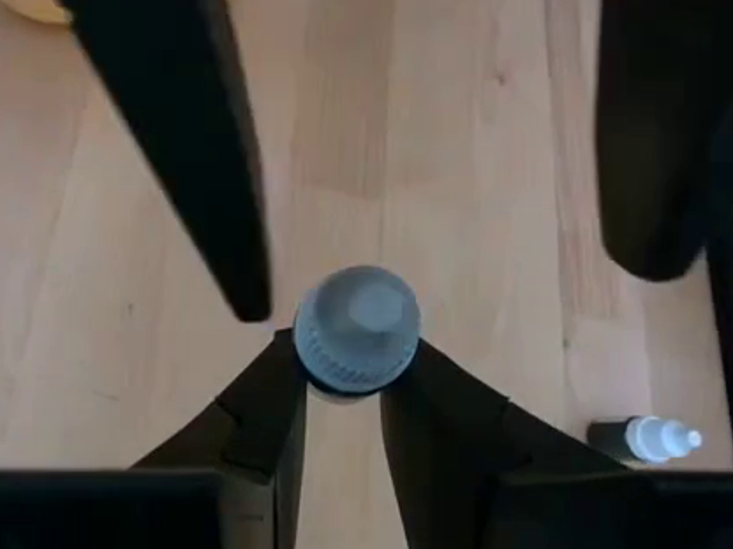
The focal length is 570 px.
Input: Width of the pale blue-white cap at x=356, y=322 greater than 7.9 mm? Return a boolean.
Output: true
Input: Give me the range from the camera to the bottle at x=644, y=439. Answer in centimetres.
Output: 22.8 cm
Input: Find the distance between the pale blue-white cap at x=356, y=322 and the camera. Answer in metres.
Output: 0.075 m
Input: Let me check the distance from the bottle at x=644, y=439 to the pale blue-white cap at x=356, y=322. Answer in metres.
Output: 0.212 m
